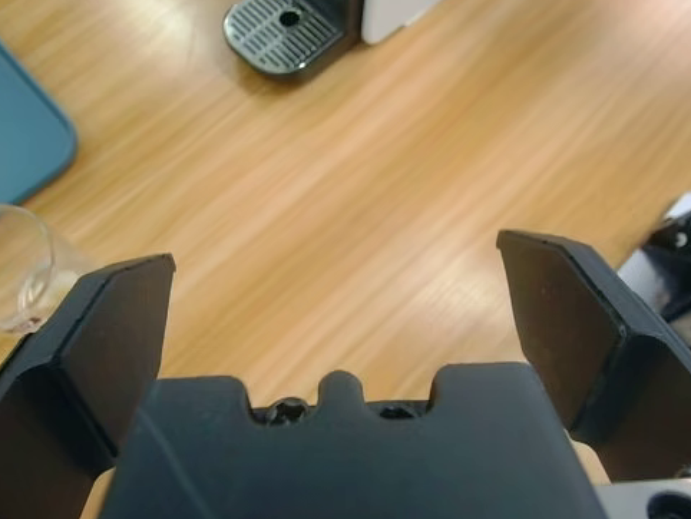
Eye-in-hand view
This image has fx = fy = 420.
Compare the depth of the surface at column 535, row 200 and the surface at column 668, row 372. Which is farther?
the surface at column 535, row 200
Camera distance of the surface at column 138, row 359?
9.9 cm
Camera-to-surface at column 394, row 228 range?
33.1 cm
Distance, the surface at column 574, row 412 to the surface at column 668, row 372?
2.2 cm
